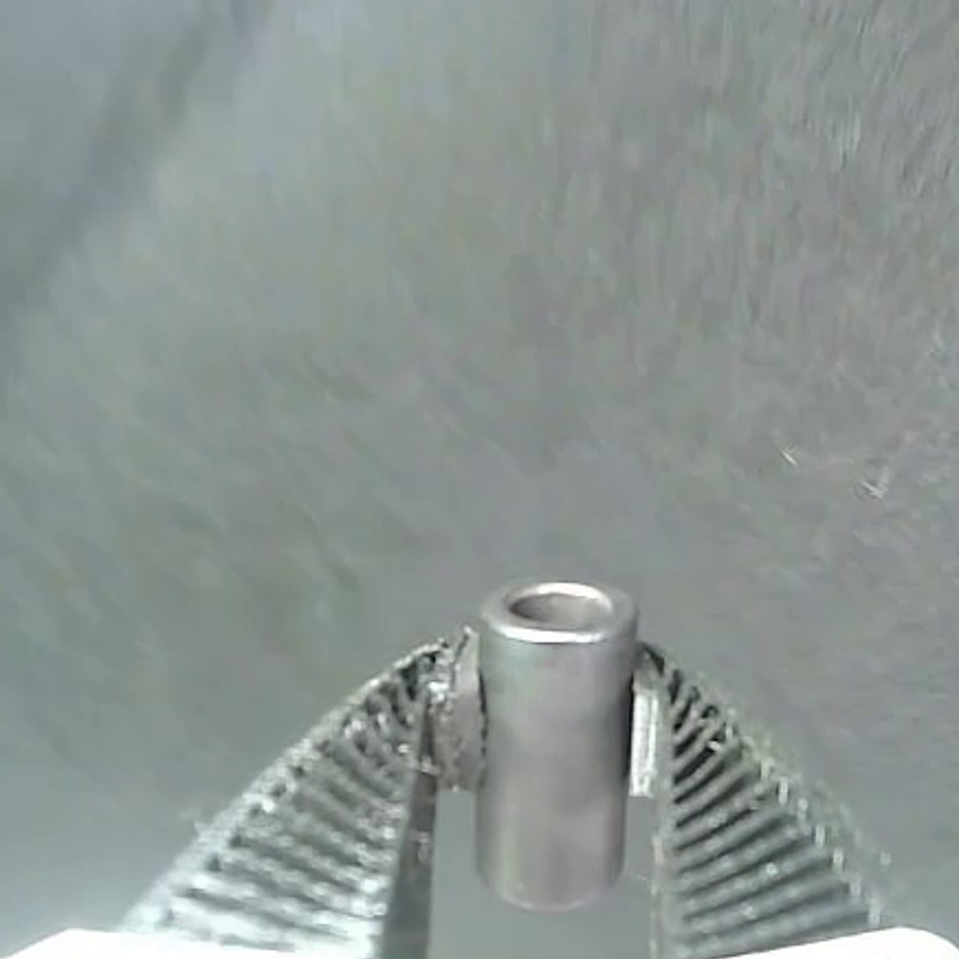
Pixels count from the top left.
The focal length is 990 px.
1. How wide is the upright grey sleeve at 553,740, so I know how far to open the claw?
0.019 m
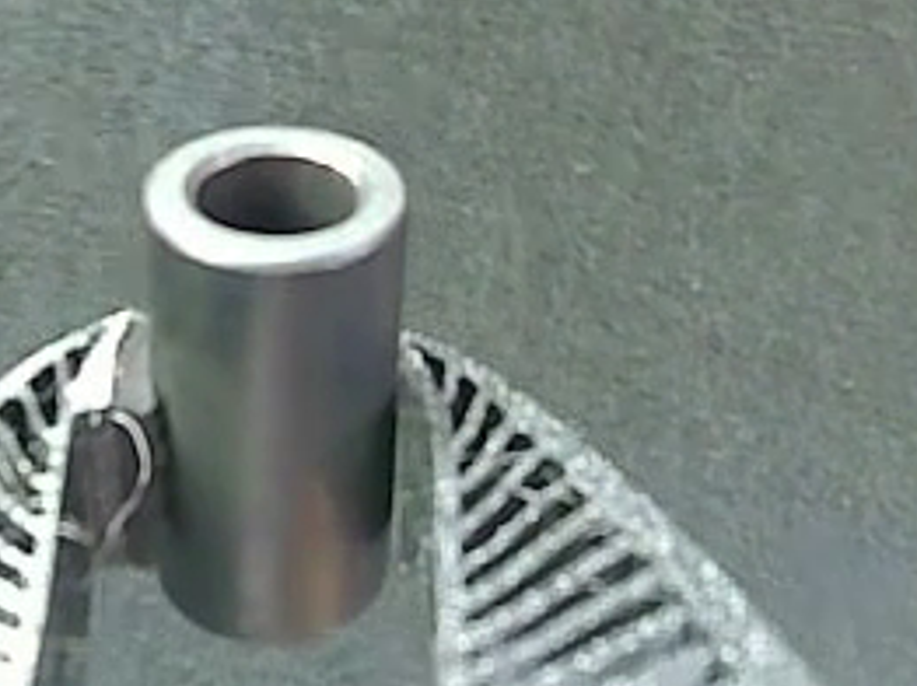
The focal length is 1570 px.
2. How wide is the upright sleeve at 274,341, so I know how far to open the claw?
0.017 m
